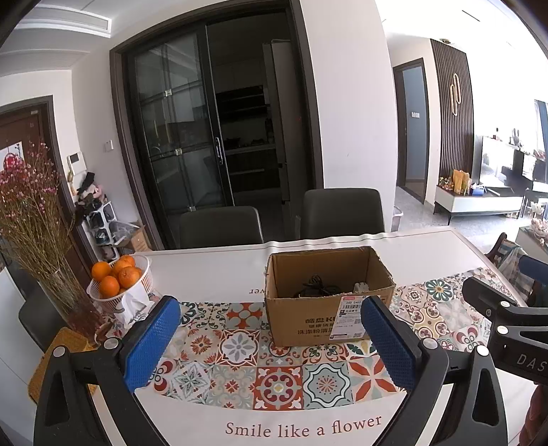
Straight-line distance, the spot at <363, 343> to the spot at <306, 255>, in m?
around 0.240 metres

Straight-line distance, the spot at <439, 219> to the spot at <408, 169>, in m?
around 1.405 metres

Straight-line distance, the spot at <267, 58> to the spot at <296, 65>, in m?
around 0.244 metres

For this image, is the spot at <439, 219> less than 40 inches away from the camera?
no

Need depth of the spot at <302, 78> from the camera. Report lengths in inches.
around 51.7 inches

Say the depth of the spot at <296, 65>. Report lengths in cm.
around 135.3 centimetres

